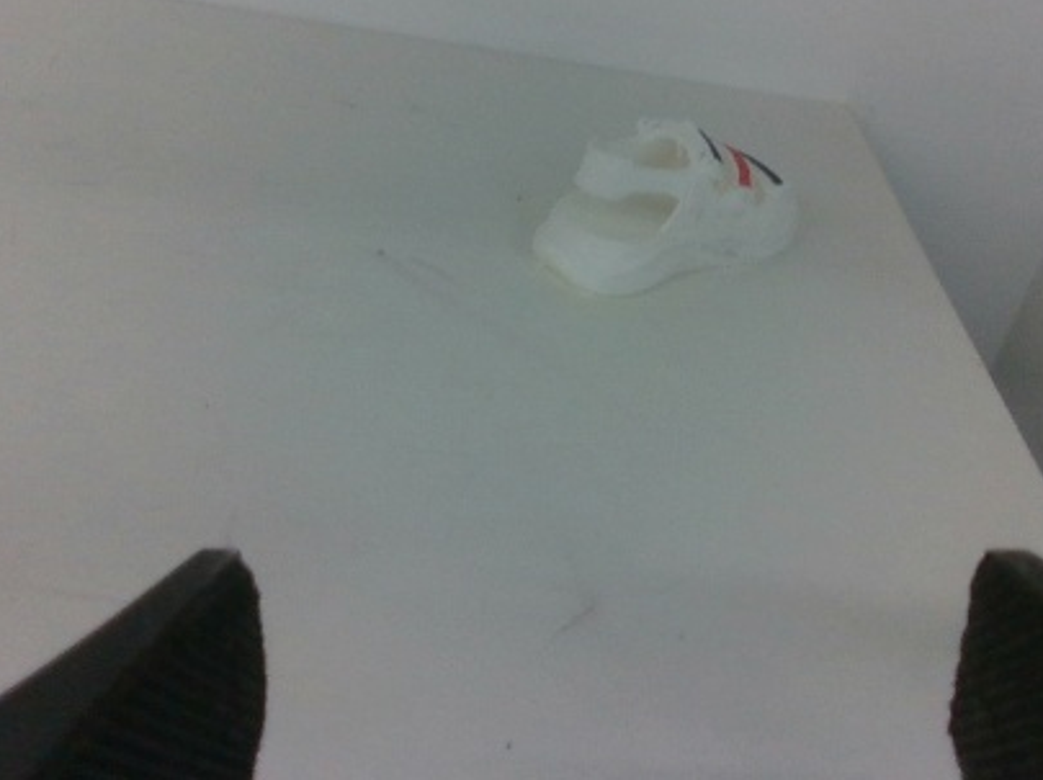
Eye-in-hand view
The span of the shoe at [665, 212] from edge to edge is 0.07m.
A ruler laid along the shoe at [665, 212] would read about 0.11m.
The distance from the camera to the shoe at [665, 212] is 0.48m.
